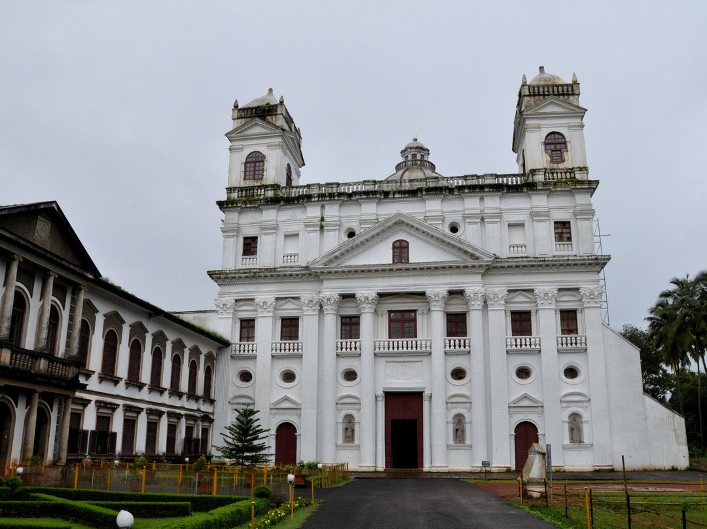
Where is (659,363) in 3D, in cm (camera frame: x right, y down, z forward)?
(3112, 1002, 6631)

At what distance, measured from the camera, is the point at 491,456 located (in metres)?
35.8

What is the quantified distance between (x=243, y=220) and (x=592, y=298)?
72.1 ft

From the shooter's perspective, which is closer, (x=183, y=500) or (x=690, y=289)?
(x=183, y=500)

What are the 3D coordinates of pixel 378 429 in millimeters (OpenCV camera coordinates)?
(1434, 9366, 37094)

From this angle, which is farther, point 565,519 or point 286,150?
point 286,150

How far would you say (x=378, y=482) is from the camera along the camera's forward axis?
29969mm

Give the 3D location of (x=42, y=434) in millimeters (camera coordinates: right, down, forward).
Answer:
(-10964, 5996, 23016)

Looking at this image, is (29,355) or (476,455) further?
(476,455)

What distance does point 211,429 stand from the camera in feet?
128

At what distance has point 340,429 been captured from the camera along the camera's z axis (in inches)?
1485

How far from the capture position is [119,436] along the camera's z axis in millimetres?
28391

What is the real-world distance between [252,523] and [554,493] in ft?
32.7

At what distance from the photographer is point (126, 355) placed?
29625 mm

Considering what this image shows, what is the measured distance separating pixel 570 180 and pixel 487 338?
431 inches

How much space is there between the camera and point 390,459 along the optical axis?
3716cm

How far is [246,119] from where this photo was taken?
44.8 metres

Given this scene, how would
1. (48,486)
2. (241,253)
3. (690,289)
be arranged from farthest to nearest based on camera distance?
(690,289), (241,253), (48,486)

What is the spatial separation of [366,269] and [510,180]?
10.7 metres

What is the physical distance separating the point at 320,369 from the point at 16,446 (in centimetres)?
1949

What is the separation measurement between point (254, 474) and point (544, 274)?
22.9m

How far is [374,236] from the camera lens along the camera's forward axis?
3900cm

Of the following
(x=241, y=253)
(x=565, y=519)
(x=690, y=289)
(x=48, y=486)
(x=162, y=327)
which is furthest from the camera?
(x=690, y=289)
